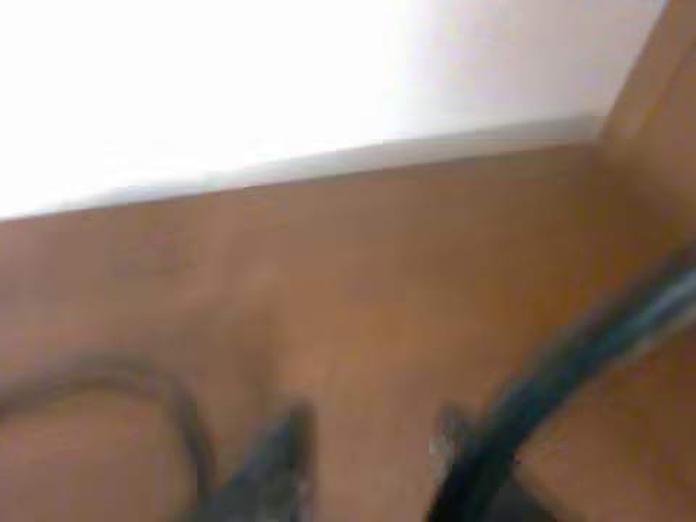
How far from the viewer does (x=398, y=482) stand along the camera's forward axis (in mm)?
179

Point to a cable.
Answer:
(644,296)

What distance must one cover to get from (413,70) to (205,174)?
133 millimetres

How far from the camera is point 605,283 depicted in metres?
0.24

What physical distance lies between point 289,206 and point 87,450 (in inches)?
5.92

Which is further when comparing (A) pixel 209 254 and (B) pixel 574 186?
(B) pixel 574 186

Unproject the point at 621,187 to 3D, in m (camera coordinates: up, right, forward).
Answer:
(0.048, 0.180, 0.297)

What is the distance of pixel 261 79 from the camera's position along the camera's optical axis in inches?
9.55

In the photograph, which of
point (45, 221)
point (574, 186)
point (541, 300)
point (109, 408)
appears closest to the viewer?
point (109, 408)

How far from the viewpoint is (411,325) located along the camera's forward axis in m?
0.22

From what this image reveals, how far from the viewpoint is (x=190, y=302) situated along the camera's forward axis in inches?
8.98

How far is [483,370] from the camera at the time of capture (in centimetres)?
21.0

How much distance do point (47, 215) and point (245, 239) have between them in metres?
0.11

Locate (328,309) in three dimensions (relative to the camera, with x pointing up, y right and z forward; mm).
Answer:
(-23, -9, 228)

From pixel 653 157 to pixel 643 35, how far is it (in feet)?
0.26

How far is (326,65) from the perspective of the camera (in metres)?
0.25

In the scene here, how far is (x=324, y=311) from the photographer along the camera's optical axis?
22.8cm

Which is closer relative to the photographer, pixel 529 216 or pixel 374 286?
pixel 374 286
